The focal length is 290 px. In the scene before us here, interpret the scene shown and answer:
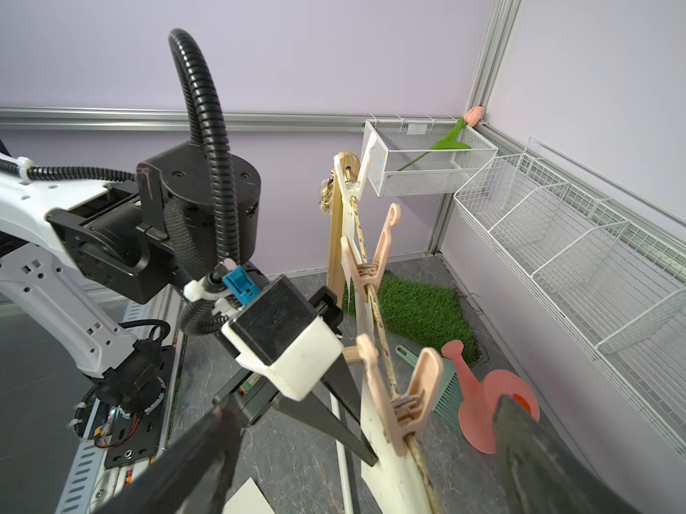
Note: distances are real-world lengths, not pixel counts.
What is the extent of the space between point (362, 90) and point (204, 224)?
0.587 m

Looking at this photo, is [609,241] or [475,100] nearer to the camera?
[609,241]

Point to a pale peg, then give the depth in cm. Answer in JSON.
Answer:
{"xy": [413, 399], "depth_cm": 13.8}

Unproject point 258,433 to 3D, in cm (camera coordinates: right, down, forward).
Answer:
(-14.9, 29.4, 53.7)

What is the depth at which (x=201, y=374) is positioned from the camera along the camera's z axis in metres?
0.612

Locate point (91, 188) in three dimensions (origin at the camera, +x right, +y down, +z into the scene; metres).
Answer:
(-0.208, -0.053, 0.255)

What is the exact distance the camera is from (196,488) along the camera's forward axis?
8.3 centimetres

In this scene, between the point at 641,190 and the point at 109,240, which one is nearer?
the point at 109,240

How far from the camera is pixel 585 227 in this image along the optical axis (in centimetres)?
47.4

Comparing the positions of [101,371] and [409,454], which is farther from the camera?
[101,371]

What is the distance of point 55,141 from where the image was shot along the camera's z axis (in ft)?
1.838

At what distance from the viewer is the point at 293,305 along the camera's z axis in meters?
0.131

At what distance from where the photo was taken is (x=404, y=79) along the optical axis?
25.24 inches

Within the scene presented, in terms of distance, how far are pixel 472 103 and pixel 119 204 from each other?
75.1cm

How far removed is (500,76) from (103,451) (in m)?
1.034

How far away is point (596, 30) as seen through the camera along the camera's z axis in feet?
1.416

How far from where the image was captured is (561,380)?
55.7cm

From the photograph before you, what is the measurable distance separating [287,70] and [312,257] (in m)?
0.449
